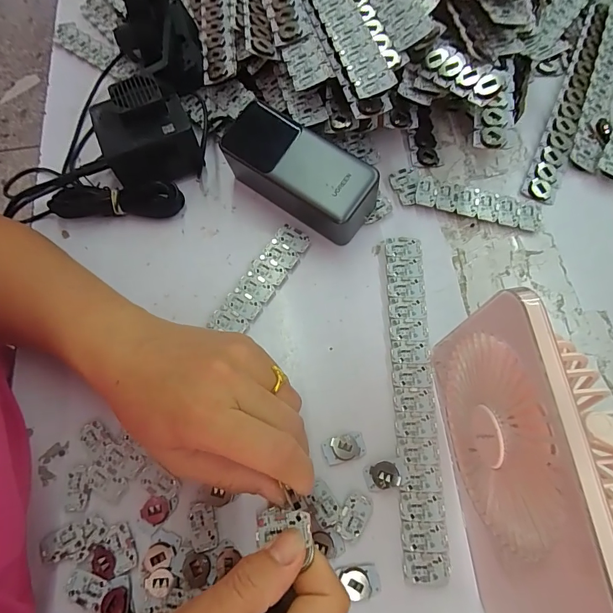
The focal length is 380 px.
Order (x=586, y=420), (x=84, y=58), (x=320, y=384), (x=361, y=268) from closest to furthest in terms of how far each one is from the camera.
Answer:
(x=586, y=420), (x=320, y=384), (x=361, y=268), (x=84, y=58)

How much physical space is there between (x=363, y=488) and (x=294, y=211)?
23.1cm

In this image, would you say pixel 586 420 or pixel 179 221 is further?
pixel 179 221

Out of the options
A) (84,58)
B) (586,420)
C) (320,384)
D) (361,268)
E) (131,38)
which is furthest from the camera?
(84,58)

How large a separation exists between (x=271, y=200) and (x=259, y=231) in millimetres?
33

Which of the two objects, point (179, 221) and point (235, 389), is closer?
point (235, 389)

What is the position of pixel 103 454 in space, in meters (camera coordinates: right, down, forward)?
(-0.149, 0.109, 0.273)

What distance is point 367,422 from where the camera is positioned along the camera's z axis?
0.930 ft

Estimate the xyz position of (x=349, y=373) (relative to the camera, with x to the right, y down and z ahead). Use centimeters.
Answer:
(3.3, 5.3, 29.8)

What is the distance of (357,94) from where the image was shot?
0.30 metres

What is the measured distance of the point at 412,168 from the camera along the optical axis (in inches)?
14.21

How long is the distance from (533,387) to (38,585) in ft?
1.09

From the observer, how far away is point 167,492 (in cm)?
26.5

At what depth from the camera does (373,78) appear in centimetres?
29.5

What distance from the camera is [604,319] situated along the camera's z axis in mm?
313

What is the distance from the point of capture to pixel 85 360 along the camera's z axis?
0.21 m

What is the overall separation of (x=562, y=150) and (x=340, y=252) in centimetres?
22.6

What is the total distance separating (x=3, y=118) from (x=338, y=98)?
166.6 cm

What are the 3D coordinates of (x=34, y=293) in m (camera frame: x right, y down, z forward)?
(-0.176, -0.008, 0.245)

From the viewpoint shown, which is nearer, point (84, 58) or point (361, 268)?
point (361, 268)

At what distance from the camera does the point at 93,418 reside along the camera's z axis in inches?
11.25

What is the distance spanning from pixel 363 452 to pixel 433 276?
0.15m

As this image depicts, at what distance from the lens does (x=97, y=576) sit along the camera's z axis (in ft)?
0.81
